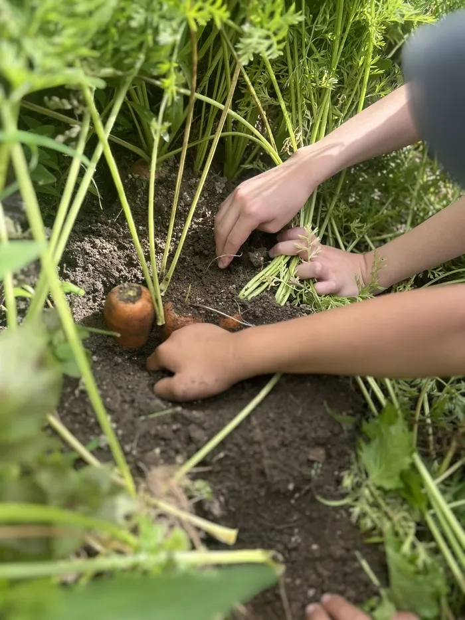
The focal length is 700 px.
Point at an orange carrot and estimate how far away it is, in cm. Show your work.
Position in the image: (129, 314)
Edges: (125, 284), (135, 348)
Span in pixels = √((135 − 125)² + (348 − 284)²) = 65 px
True span ≈ 6.6 cm
Distance = focal length × true span / span in pixels = 700 × 6.6 / 65 = 71.1 cm
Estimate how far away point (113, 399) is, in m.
0.646
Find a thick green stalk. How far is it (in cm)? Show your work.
Position in the image: (183, 149)
Edges: (163, 273), (192, 30)
Span in pixels = √((192 − 163)² + (273 − 30)²) = 245 px
True span ≈ 24.6 cm
Distance = focal length × true span / span in pixels = 700 × 24.6 / 245 = 70.3 cm
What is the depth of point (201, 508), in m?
0.605
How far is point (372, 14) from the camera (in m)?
0.741
